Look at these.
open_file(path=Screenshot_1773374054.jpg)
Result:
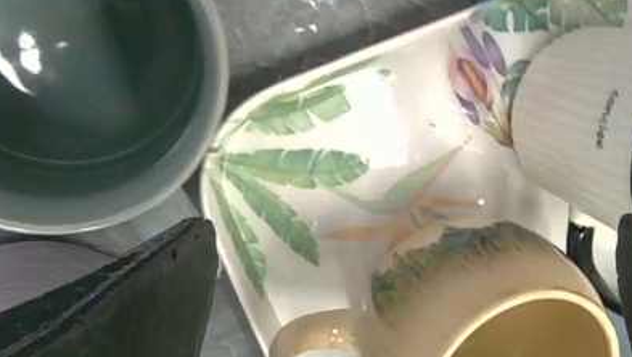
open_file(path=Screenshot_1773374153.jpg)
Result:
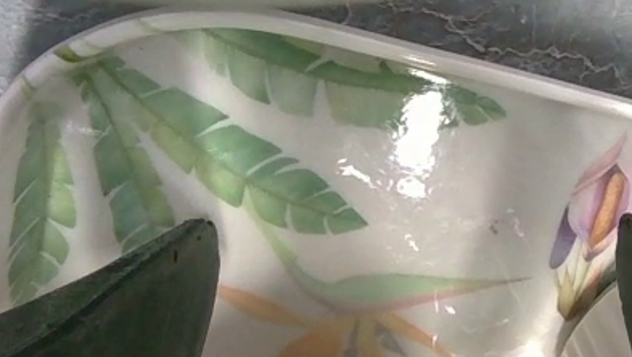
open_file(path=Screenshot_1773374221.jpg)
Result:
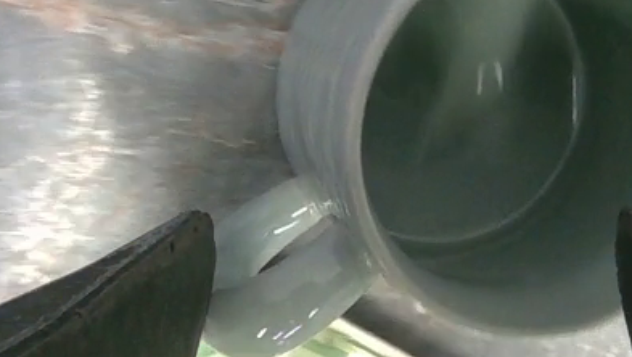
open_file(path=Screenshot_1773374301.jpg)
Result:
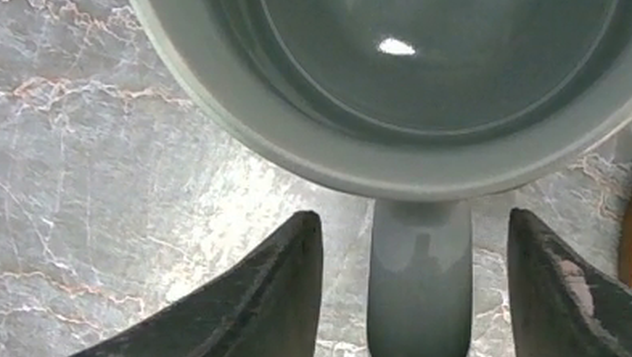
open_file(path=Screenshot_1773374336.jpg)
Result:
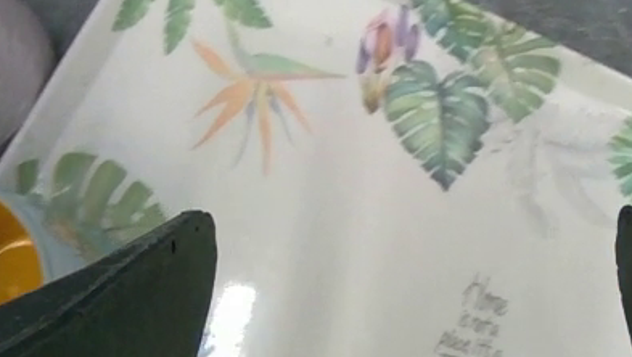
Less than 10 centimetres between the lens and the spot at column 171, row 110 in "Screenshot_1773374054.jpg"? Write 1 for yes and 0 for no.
0
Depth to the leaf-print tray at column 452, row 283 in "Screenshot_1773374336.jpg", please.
33.9 centimetres
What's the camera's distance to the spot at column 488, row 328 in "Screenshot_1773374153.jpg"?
18.4 centimetres
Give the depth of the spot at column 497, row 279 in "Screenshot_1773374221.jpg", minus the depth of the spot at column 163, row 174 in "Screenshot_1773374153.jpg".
4.5 centimetres
